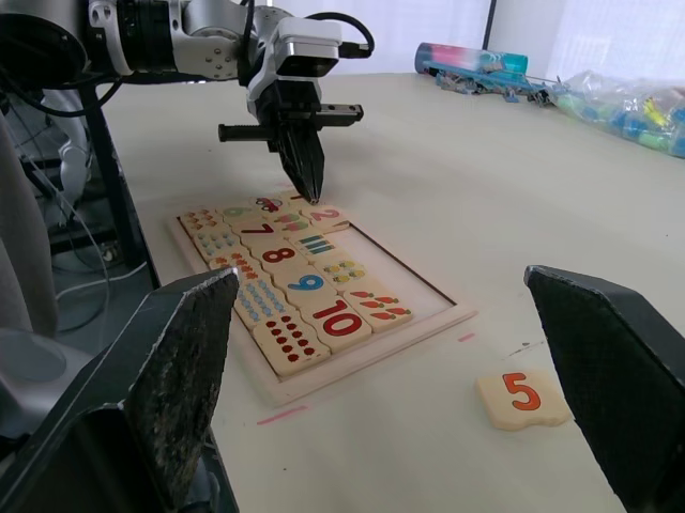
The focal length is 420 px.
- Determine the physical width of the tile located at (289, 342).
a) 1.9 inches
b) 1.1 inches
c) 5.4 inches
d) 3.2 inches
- b
